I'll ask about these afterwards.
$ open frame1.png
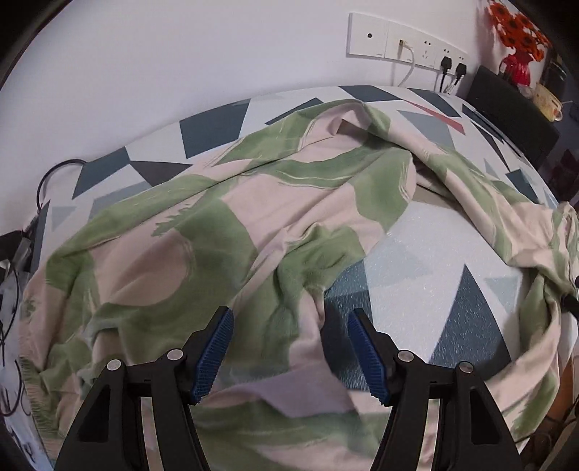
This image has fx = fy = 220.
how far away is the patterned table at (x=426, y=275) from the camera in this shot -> ~5.3 inches
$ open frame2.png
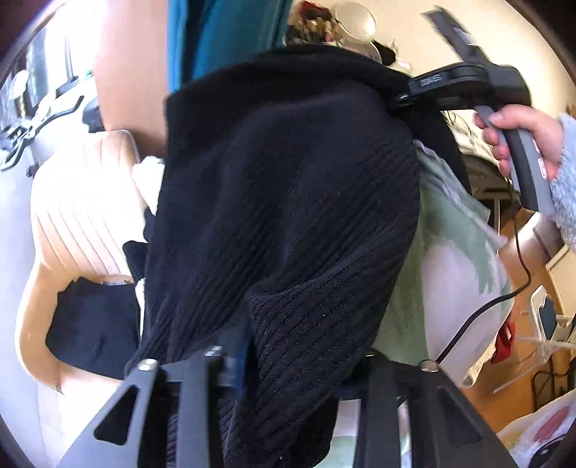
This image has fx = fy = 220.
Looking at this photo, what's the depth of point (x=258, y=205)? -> ~5.1 inches
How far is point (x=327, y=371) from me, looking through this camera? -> ~2.7 inches
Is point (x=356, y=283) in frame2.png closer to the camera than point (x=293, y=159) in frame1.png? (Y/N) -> Y
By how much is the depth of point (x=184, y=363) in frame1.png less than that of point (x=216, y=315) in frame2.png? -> 1.9 inches
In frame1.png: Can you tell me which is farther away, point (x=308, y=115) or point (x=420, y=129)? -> Point (x=420, y=129)
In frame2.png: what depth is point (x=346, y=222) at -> ~4.0 inches
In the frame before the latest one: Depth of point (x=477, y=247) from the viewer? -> ~5.7 inches
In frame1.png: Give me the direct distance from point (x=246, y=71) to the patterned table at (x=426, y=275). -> ~12.3 inches
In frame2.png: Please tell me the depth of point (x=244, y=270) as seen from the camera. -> ~4.6 inches
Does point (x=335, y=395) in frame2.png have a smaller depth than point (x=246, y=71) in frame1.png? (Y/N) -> Y
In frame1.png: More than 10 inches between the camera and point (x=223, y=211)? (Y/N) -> N
